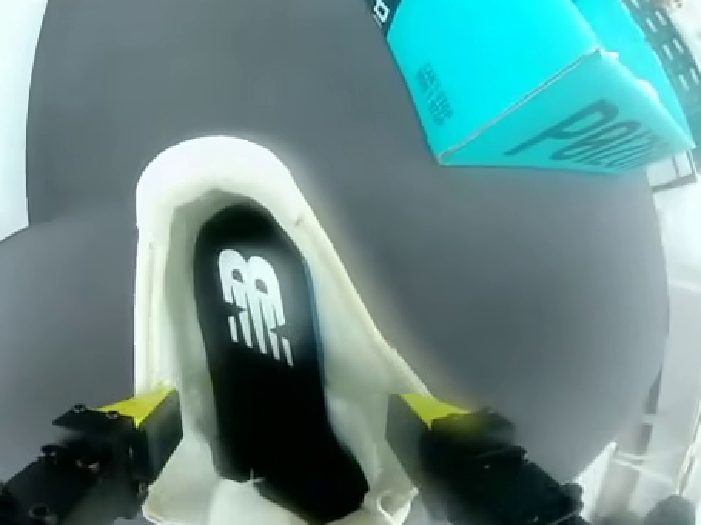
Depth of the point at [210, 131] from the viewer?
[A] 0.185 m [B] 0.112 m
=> A
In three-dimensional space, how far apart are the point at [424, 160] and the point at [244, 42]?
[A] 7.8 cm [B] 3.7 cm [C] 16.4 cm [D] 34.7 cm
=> C
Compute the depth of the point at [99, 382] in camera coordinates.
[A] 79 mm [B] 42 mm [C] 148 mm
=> C
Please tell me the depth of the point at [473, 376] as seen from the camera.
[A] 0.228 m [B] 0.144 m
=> A
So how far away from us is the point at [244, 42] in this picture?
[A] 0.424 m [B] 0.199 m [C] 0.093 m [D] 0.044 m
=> B
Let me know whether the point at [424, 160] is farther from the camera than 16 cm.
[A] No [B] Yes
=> B
